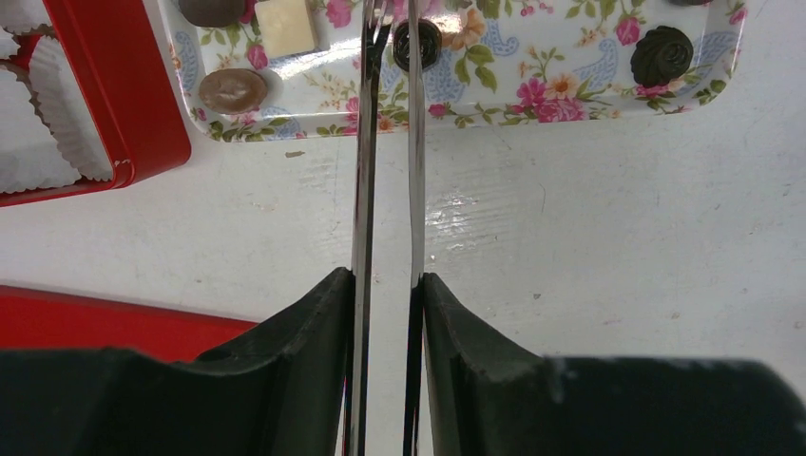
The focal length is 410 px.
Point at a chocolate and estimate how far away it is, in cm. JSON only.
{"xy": [233, 89], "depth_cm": 22.5}
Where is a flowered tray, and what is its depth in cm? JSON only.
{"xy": [532, 66], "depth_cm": 22.5}
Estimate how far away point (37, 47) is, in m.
0.236
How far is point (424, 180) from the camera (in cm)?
25.7
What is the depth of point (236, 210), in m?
0.277
